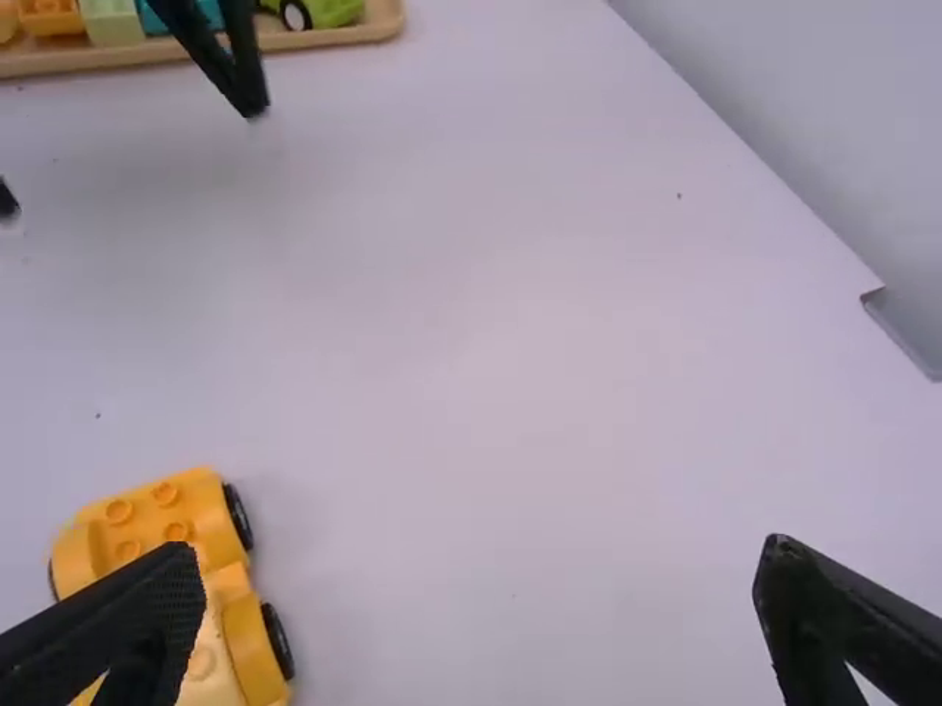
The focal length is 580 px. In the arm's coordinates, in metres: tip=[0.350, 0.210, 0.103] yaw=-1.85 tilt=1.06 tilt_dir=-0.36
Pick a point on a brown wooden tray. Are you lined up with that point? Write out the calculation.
Brown wooden tray: pixel (27, 55)
Where the gripper would land, going straight down: (423, 671)
Gap right in the image ≈ -0.257 m
Gap up in the image ≈ 0.322 m
Image right, in the arm's axes = (cos(yaw), sin(yaw)) = (cos(-1.85), sin(-1.85)) = (-0.276, -0.961)
Image up, in the arm's axes = (-sin(yaw), cos(yaw)) = (0.961, -0.276)
Move = gap right × image right + gap up × image up = -0.257 × (-0.276, -0.961) + 0.322 × (0.961, -0.276) = (0.380, 0.158) m
Target = tip + move = (0.350, 0.210) + (0.380, 0.158) = (0.730, 0.368) m
Length of the move = √(0.380² + 0.158²) = 0.412 m
Lined up (within 0.02 m)? 0.412 ≥ 0.02, so no
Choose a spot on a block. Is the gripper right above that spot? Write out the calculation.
Block: pixel (112, 25)
Where the gripper would land, going straight down: (423, 671)
Gap right in the image ≈ -0.215 m
Gap up in the image ≈ 0.352 m
Image right, in the arm's axes = (cos(yaw), sin(yaw)) = (cos(-1.85), sin(-1.85)) = (-0.276, -0.961)
Image up, in the arm's axes = (-sin(yaw), cos(yaw)) = (0.961, -0.276)
Move = gap right × image right + gap up × image up = -0.215 × (-0.276, -0.961) + 0.352 × (0.961, -0.276) = (0.398, 0.109) m
Target = tip + move = (0.350, 0.210) + (0.398, 0.109) = (0.748, 0.319) m
Length of the move = √(0.398² + 0.109²) = 0.413 m
Lined up (within 0.02 m)? 0.413 ≥ 0.02, so no
